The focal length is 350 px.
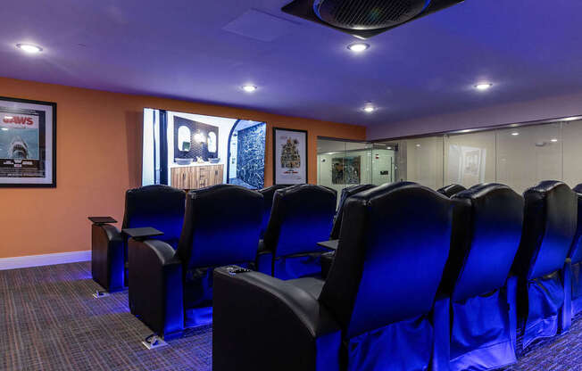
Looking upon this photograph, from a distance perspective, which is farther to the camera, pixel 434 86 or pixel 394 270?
pixel 434 86

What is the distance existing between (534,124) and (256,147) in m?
4.77

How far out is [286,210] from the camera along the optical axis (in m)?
2.34

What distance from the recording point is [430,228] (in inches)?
46.2

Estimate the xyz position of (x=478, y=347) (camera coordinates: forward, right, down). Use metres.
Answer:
(1.66, 0.90, 0.78)

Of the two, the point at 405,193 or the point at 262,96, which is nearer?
the point at 405,193

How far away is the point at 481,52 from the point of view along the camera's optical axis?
3568 mm

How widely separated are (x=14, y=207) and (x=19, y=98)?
141 centimetres

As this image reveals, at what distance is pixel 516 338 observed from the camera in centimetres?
199

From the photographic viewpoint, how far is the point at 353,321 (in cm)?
107

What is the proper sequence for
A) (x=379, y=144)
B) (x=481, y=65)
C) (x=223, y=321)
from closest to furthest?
(x=223, y=321) < (x=481, y=65) < (x=379, y=144)

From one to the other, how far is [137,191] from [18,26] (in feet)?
5.77

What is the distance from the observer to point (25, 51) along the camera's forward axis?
3553 millimetres

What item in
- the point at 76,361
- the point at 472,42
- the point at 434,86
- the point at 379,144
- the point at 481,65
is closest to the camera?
the point at 76,361

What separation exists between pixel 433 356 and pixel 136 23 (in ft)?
10.5

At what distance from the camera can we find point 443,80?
181 inches

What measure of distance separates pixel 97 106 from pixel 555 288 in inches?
222

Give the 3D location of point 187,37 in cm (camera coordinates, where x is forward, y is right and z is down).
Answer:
(323, -96, -138)

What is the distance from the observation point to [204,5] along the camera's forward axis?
104 inches

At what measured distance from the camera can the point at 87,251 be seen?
4965mm

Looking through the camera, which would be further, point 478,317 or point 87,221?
point 87,221

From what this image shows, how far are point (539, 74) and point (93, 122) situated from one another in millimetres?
6030

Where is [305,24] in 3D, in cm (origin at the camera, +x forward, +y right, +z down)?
(294, 13, -137)
